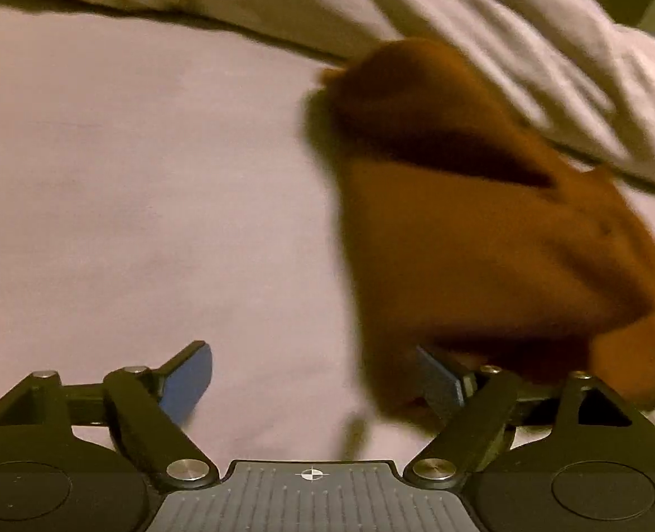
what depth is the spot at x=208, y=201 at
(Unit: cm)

23.9 centimetres

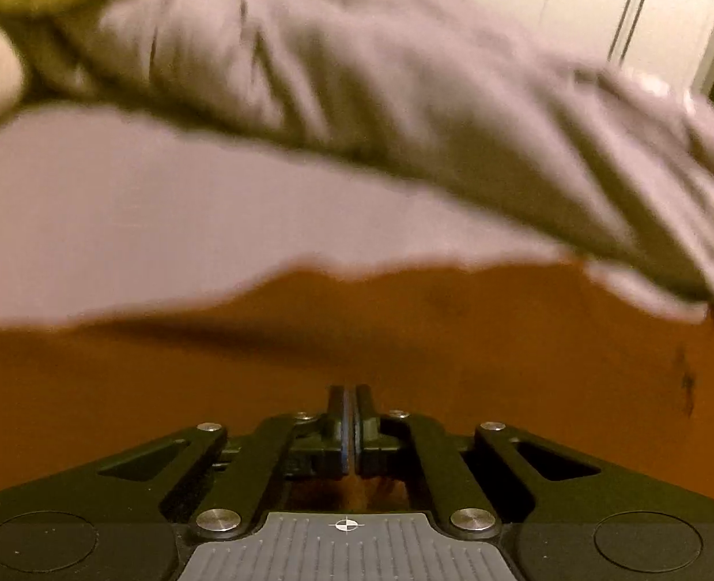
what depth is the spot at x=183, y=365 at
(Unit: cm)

19.6 centimetres

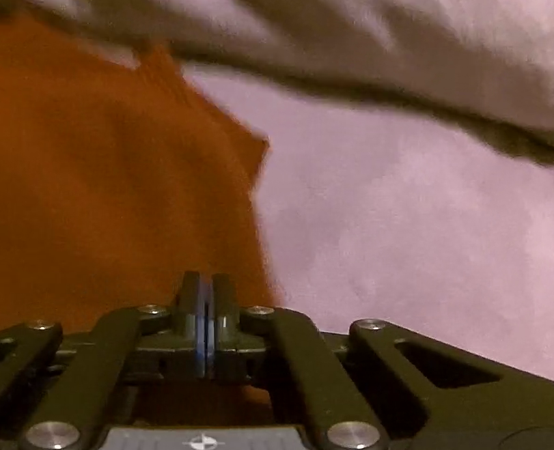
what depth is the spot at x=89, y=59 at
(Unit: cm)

26.1 centimetres

